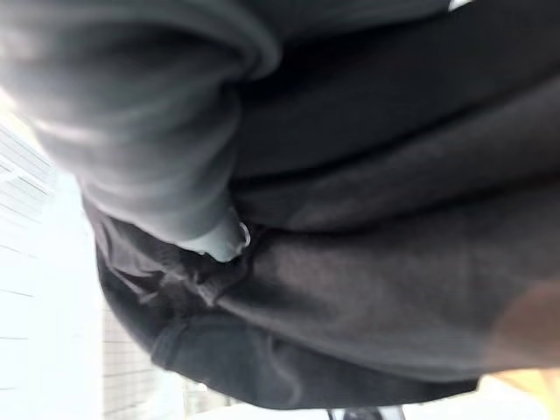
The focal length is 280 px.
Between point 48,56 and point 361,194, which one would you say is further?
point 361,194

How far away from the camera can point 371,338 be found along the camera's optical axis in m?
0.096

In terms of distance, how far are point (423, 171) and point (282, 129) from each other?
43 mm

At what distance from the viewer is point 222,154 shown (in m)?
0.074

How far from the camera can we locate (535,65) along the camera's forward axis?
6.7 cm

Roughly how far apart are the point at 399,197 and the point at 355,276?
29 mm

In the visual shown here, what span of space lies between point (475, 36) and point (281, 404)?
132 mm

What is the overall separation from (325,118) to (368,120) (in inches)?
0.47

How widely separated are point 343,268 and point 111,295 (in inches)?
4.08

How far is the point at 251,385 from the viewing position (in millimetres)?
113

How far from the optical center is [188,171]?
0.069 meters

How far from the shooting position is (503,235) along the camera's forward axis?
81 mm

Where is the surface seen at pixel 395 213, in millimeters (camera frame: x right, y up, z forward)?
(41, 3, 88)

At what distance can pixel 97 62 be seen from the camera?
4.5 centimetres

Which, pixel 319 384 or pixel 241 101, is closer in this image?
pixel 241 101

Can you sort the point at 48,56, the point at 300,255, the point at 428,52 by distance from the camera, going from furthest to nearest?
1. the point at 300,255
2. the point at 428,52
3. the point at 48,56

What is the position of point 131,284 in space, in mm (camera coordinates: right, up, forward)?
(-61, -28, 126)

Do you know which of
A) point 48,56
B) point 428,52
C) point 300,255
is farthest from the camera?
point 300,255

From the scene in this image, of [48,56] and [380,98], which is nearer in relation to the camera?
[48,56]

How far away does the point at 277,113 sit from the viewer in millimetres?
79

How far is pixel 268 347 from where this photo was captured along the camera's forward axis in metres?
0.112

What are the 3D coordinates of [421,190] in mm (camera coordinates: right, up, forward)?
(47, 10, 84)

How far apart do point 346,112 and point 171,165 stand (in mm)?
50
